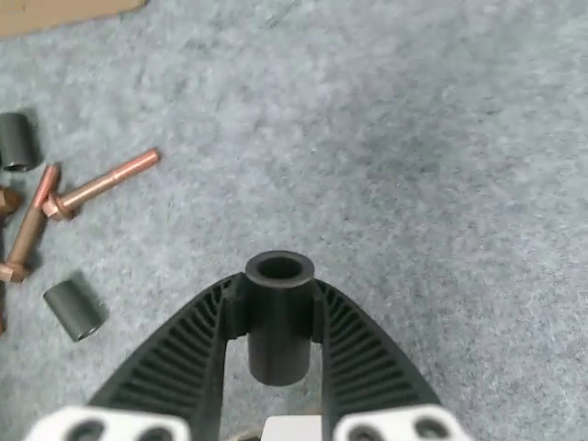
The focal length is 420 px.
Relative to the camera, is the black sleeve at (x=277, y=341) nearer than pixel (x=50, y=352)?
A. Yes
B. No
A
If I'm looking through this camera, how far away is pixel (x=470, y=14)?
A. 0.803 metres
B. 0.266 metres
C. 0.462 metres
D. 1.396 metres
B
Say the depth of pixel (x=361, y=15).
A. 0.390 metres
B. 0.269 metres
B
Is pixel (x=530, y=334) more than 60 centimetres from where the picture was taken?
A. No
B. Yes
A
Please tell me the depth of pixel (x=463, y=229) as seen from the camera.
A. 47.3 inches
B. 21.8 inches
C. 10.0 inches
C
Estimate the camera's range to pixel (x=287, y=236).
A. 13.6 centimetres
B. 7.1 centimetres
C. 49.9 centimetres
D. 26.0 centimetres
D
